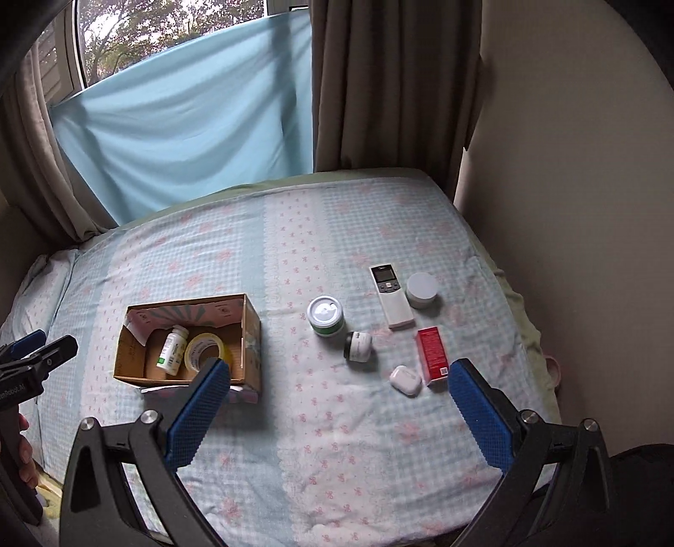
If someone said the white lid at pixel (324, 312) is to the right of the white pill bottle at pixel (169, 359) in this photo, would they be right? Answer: Yes.
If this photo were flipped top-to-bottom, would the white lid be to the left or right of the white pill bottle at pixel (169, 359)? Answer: Right.
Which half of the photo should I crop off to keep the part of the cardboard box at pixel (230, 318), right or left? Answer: Right.
